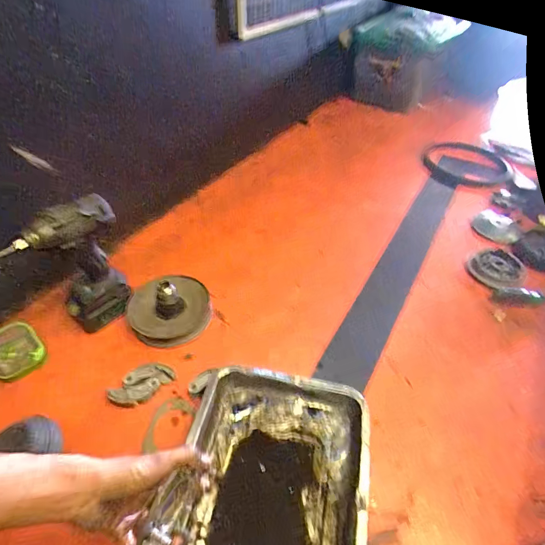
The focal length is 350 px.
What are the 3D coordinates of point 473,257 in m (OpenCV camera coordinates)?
(0.484, -0.035, 0.849)

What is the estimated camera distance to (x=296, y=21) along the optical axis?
1.199 m

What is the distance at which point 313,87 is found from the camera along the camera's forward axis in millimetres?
1911

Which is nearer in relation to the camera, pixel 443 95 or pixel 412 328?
pixel 412 328

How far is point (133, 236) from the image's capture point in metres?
0.941

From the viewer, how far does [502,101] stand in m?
1.862

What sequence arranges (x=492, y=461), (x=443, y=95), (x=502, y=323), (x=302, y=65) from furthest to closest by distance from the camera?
1. (x=443, y=95)
2. (x=302, y=65)
3. (x=502, y=323)
4. (x=492, y=461)

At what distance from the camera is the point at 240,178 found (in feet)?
3.678

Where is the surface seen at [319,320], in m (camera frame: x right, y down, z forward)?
(0.132, 0.136, 0.990)

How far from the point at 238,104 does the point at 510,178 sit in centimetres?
133.7

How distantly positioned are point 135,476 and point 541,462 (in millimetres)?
574

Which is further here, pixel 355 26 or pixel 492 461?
pixel 355 26

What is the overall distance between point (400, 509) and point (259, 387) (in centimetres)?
26.6

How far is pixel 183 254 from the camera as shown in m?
0.964

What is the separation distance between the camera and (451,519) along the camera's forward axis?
485 mm

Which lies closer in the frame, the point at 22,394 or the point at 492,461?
the point at 492,461

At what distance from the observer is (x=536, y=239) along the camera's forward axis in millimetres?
917

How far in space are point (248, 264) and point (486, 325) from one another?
576 millimetres

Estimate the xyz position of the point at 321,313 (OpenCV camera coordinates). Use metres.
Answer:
(0.138, 0.117, 0.999)

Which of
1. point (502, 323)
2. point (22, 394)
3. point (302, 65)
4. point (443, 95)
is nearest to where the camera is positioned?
point (22, 394)

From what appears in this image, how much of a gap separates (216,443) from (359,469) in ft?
0.706

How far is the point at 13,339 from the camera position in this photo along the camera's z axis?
0.607m

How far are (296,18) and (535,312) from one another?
3.797 ft
